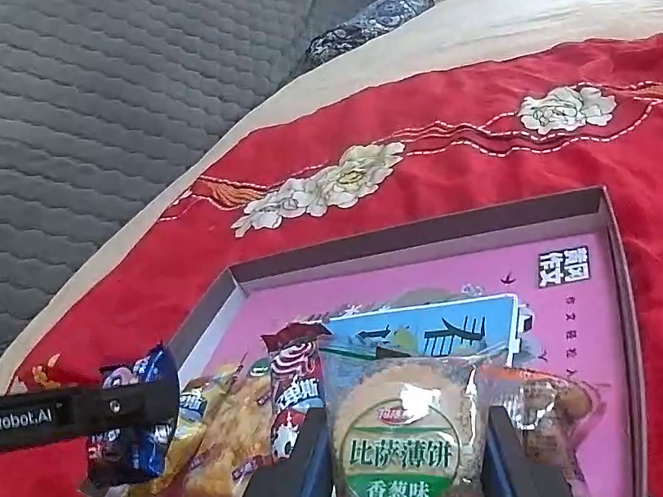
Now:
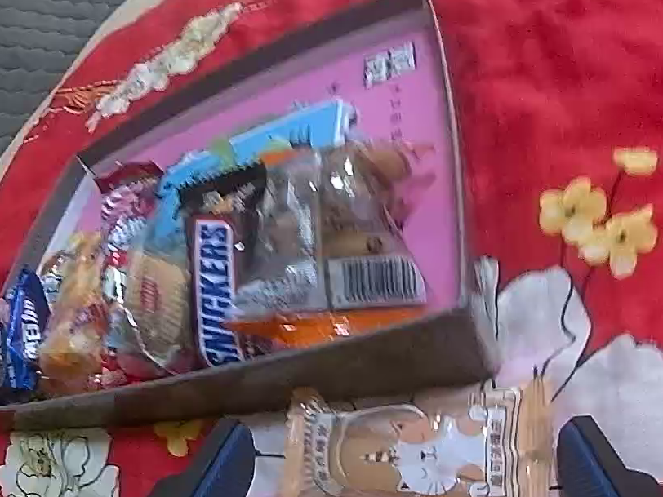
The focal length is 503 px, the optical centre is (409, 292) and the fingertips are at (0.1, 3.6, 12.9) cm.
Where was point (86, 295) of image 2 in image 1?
[251, 442]
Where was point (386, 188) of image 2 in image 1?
[570, 423]
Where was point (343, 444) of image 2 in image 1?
out of view
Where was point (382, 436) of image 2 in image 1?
out of view
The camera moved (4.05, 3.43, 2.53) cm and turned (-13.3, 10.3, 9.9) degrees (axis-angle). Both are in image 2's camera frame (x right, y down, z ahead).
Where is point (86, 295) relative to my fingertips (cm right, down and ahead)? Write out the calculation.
In image 1: (251, 442)
Lens distortion: too large to triangulate
Depth by eye ≈ 19.5 cm
Right of the camera ≈ -14.7 cm
Down from the camera ≈ 0.1 cm
Offset = (right, down, depth) - fingertips = (-14.7, 0.1, 19.5) - (0.1, 3.6, 12.9) = (-14.8, -3.5, 6.6) cm
Would the fingertips close on that exact spot? no
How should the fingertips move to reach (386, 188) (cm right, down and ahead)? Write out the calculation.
In image 1: (570, 423)
Lens distortion: too large to triangulate
Depth by eye ≈ 16.7 cm
Right of the camera = (x - centre x) · depth / focal length = (386 - 409) · 16.7 / 503 = -0.8 cm
Down from the camera = (y - centre y) · depth / focal length = (188 - 292) · 16.7 / 503 = -3.5 cm
Offset = (right, down, depth) - fingertips = (-0.8, -3.5, 16.7) - (0.1, 3.6, 12.9) = (-0.9, -7.1, 3.8) cm
Would the fingertips close on that exact spot? no
